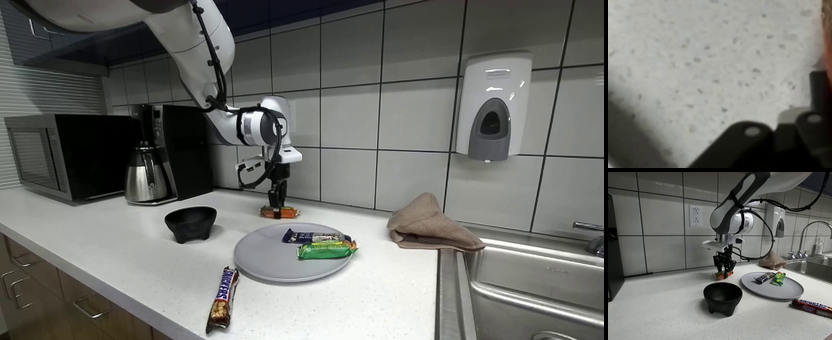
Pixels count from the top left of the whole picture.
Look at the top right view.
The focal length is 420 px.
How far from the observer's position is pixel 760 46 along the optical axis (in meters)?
0.166

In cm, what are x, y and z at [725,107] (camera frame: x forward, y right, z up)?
(17.9, 0.2, -1.0)

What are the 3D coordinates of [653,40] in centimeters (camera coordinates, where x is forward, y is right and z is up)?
(17.0, -2.5, 1.7)

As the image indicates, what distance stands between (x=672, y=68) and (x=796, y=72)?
0.050m

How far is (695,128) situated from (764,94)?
0.109 ft

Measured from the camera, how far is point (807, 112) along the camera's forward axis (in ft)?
0.429

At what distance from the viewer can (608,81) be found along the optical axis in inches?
7.07

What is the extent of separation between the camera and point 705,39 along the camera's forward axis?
167 millimetres

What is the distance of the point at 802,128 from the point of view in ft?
0.394

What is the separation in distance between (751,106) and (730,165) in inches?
2.83

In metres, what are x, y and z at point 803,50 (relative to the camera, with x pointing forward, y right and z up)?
(0.164, 0.033, 0.013)

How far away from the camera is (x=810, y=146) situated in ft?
0.357

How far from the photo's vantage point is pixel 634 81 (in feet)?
0.585

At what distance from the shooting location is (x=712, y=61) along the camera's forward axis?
171 mm

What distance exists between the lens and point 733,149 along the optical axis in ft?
0.370
